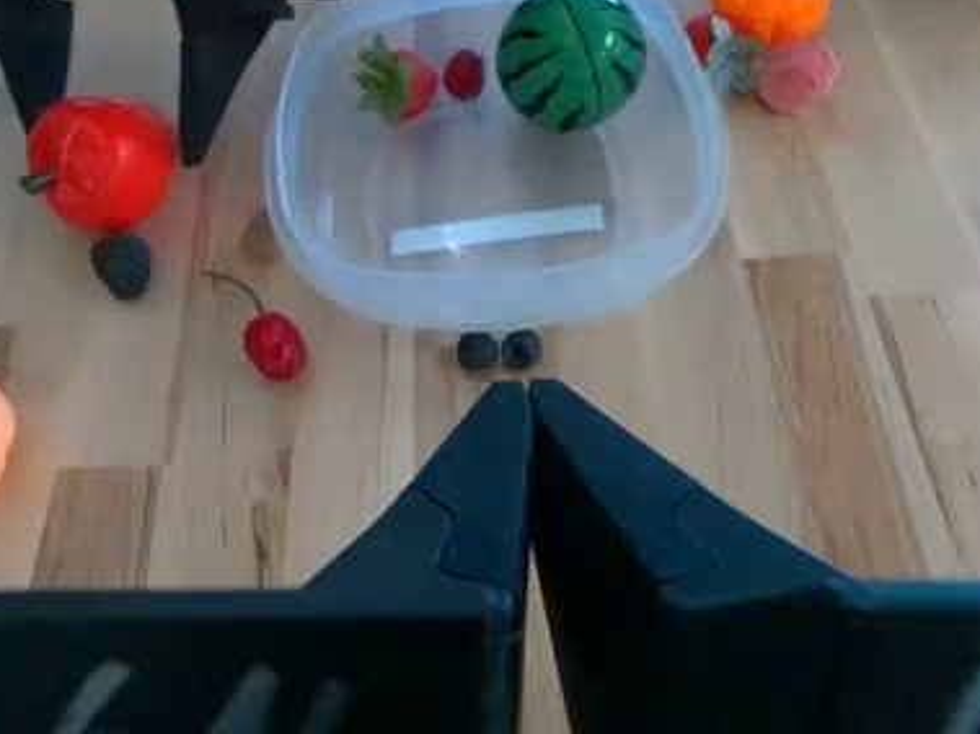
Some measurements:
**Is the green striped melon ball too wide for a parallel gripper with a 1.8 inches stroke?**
yes

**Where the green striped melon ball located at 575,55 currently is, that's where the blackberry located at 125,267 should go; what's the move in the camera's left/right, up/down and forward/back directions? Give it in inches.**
right 7.2, then up 3.3, then back 0.3

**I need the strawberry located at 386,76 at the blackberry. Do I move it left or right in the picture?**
left

